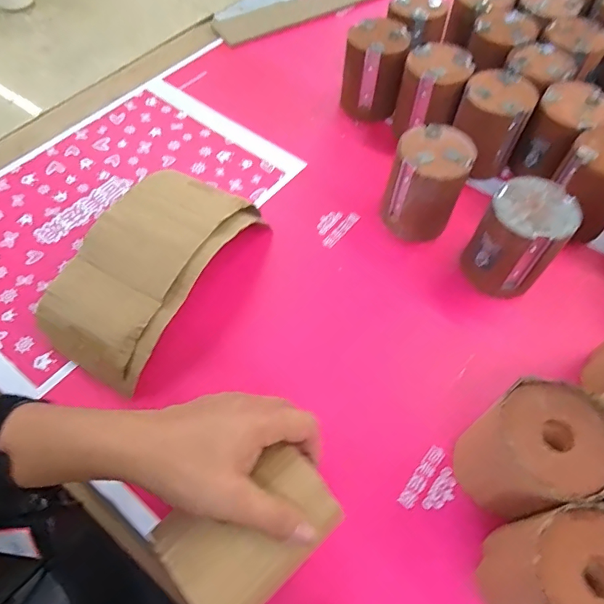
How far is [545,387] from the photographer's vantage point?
1.117 feet

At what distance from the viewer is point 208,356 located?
18.26 inches

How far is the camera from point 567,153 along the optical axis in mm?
503

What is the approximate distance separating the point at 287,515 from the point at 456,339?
10.52 inches

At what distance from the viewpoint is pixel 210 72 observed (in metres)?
0.691

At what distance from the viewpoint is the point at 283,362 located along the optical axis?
475 millimetres

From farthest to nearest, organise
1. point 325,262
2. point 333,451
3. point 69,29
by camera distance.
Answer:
point 69,29, point 325,262, point 333,451

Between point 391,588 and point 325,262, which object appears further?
point 325,262

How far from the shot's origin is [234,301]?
0.492 m

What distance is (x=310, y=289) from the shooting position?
515mm

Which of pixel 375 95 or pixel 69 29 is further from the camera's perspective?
pixel 69 29

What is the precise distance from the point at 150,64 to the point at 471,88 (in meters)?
0.462

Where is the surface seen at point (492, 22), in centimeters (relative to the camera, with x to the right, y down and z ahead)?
(24.3, -35.7, 59.5)

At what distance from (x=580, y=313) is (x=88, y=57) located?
79.6 centimetres

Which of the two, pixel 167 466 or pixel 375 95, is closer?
pixel 167 466

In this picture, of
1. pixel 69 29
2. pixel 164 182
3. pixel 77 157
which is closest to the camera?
pixel 164 182

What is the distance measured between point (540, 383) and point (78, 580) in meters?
0.440

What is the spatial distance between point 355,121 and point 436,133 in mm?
178

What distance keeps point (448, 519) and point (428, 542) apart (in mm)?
26

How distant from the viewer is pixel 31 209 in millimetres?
545

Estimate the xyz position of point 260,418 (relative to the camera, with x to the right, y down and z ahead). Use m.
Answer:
(-0.028, 0.078, 0.314)

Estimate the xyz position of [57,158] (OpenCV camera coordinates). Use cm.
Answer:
(-31.0, -18.1, 58.9)

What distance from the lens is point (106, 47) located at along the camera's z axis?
2.522ft
